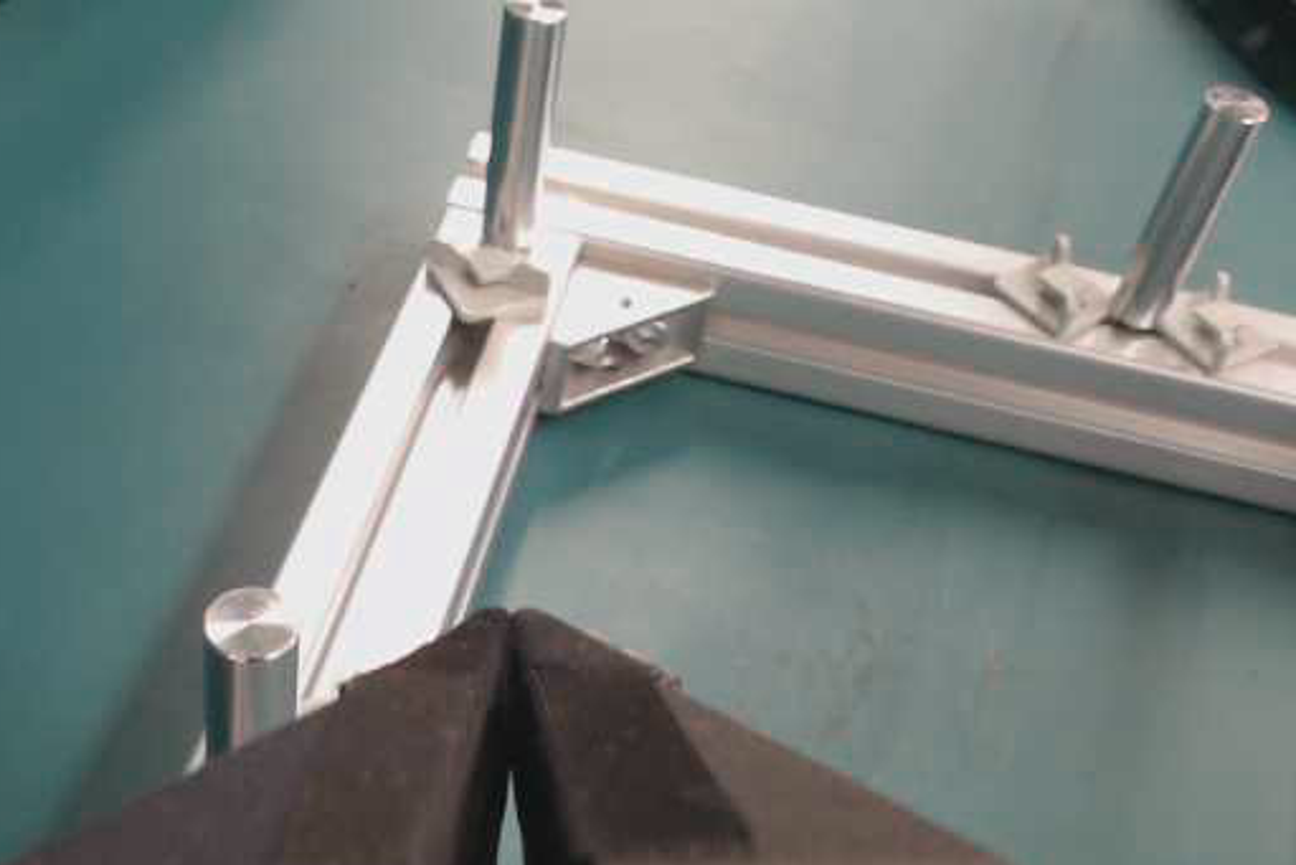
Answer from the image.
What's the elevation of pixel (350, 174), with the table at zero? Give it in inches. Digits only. 0.0
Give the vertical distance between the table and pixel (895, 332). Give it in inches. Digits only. 0.8
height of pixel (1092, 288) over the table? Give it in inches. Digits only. 1.1
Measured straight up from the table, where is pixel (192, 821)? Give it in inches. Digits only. 6.5
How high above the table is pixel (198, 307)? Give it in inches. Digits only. 0.0
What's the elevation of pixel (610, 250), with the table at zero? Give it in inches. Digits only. 0.8
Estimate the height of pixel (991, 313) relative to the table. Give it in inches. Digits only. 1.1
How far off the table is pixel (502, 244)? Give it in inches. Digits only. 1.0
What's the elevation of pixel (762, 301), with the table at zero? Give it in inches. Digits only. 0.7
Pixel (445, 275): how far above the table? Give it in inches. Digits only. 0.9
